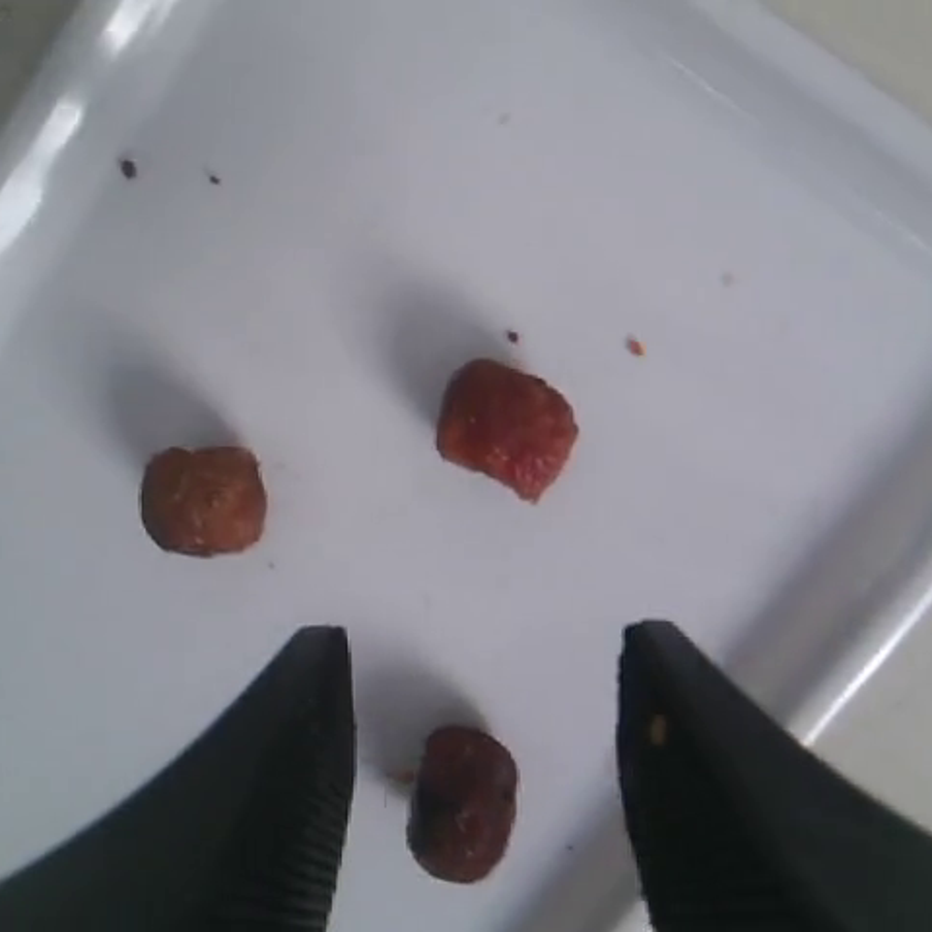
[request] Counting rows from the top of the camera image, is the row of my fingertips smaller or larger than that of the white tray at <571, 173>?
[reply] The row number is larger for the fingertips.
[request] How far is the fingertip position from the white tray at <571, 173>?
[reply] About 10.8 cm straight-line.
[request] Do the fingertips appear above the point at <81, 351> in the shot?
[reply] No.
